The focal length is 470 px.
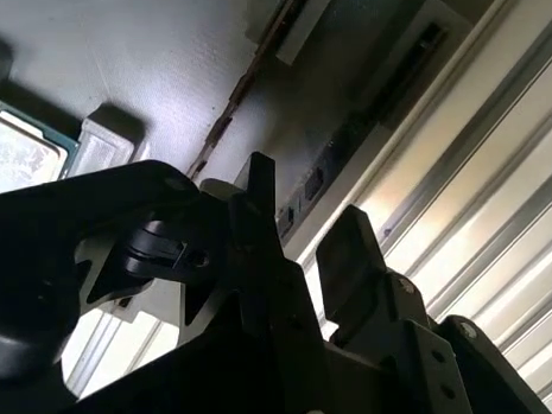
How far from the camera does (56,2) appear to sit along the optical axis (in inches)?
5.67

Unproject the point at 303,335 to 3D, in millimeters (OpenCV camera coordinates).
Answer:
(5, 21, 78)

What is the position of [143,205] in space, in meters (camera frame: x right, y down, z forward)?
(-0.027, 0.000, 0.096)

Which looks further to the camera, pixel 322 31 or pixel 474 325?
pixel 322 31

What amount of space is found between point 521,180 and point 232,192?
4.58 inches

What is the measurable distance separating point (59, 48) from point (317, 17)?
8.2 cm

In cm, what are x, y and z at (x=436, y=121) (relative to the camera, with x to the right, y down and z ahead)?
(5.7, -3.0, 16.5)

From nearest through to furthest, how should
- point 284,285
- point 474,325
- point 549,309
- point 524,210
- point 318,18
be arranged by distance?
point 284,285
point 474,325
point 318,18
point 524,210
point 549,309

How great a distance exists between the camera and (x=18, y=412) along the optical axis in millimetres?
61

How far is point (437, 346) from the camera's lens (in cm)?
9.1

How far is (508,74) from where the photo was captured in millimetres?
157

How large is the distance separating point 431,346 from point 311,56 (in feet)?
0.319

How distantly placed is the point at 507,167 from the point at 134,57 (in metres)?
0.137

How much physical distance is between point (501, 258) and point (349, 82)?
0.327 ft

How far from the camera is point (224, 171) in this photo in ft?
0.548

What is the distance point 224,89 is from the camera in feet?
0.506

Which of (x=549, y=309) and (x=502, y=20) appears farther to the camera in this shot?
(x=549, y=309)

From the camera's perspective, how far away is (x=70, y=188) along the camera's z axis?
9.2cm

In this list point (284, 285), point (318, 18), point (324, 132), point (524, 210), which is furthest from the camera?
point (524, 210)

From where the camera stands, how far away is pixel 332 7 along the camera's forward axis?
14.3 cm

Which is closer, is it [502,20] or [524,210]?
[502,20]

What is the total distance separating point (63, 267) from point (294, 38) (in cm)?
9.4

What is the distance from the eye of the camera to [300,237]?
0.583 ft
